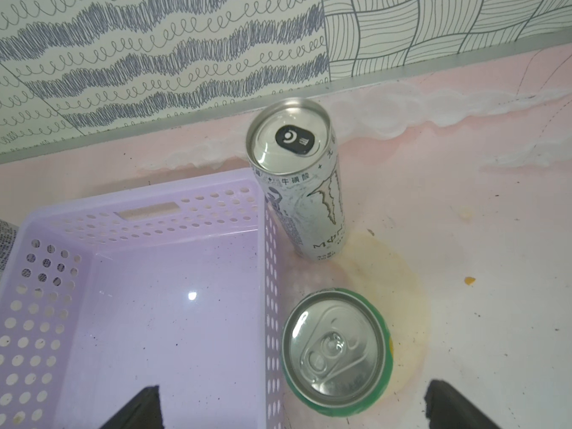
1. To bring the lavender perforated plastic basket at (136, 299) to the middle of the view, should the image content be dragged right or left?
right
2. If your eyes travel up the frame, which of the slim can at (291, 148) or the green can at (336, 342) is the final one they meet?
the slim can
